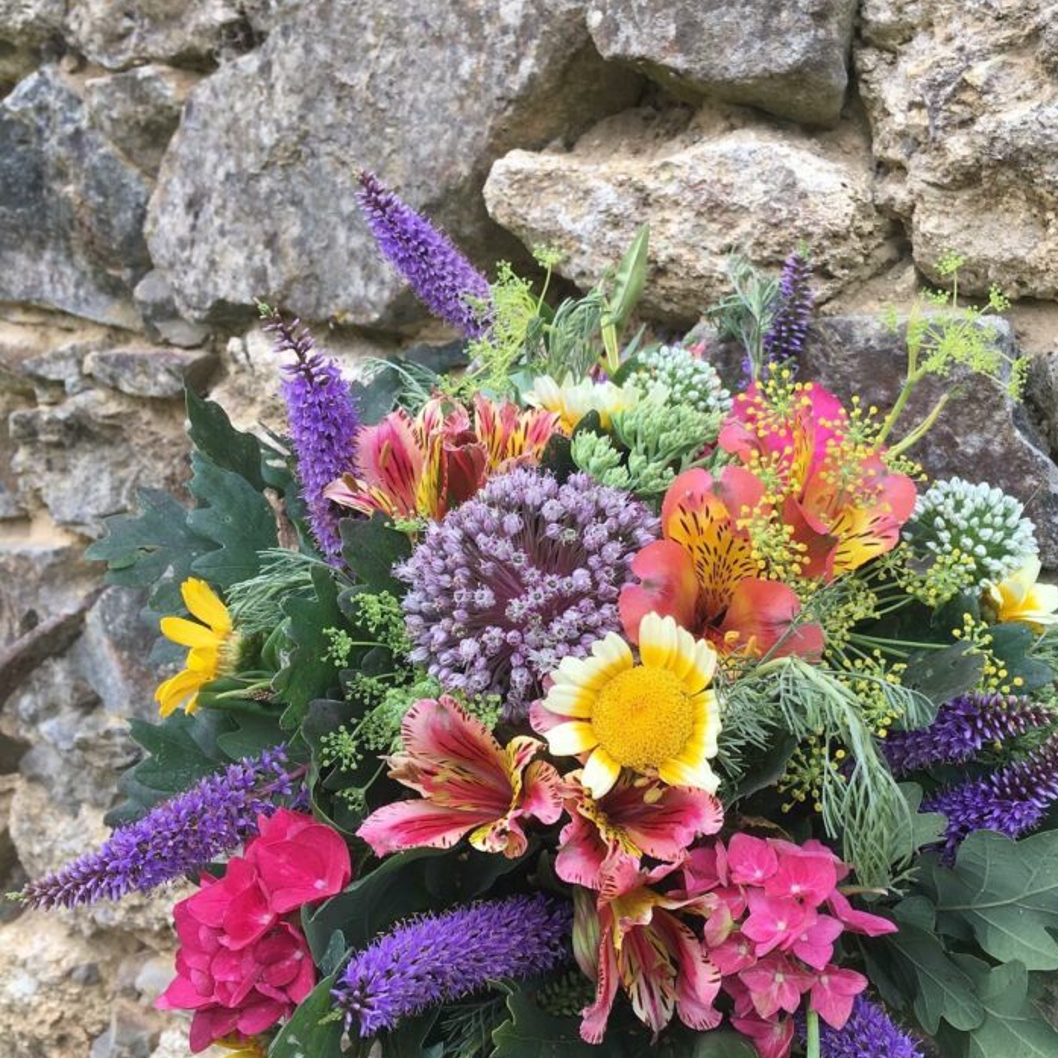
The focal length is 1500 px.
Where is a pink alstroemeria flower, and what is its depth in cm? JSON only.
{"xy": [463, 785], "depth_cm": 48.3}
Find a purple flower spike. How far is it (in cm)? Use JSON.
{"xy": [175, 835], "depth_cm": 51.9}
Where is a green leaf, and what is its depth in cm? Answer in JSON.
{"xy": [313, 1049], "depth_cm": 47.4}
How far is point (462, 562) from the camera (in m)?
0.494
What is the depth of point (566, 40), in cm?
70.4
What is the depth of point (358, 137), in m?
0.757
